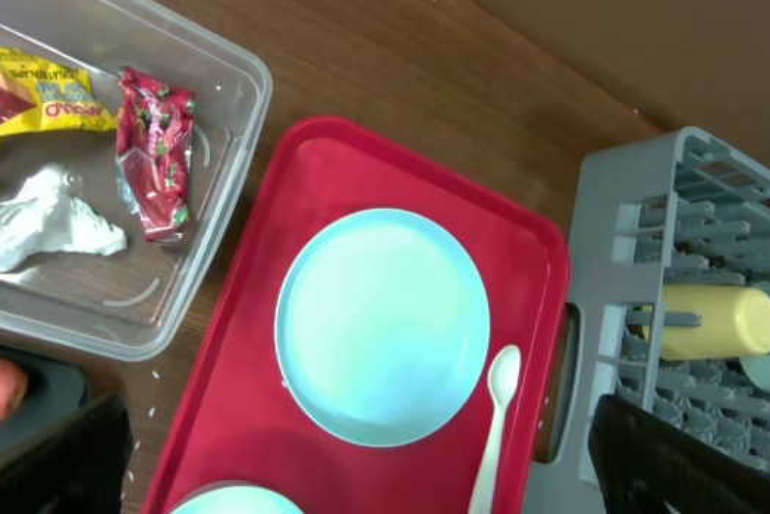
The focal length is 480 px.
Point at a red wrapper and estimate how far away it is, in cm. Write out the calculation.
Pixel: (156, 149)
Edges: (153, 241), (157, 79)
Span in pixels = √((157 − 153)² + (241 − 79)²) = 162 px
Real span ≈ 11.0 cm
Depth = focal length × real span ÷ span in pixels = 480 × 11.0 ÷ 162 = 32.6 cm
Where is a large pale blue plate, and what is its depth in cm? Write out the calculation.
Pixel: (382, 326)
Edges: (382, 209), (382, 447)
Span in pixels = 447 − 209 = 238 px
Real span ≈ 18.7 cm
Depth = focal length × real span ÷ span in pixels = 480 × 18.7 ÷ 238 = 37.7 cm
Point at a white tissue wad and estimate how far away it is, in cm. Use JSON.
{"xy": [19, 222], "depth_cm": 29.5}
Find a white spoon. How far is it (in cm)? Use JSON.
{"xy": [495, 428], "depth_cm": 41.6}
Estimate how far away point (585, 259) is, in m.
0.458
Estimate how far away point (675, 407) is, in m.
0.473
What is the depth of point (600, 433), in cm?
9.2
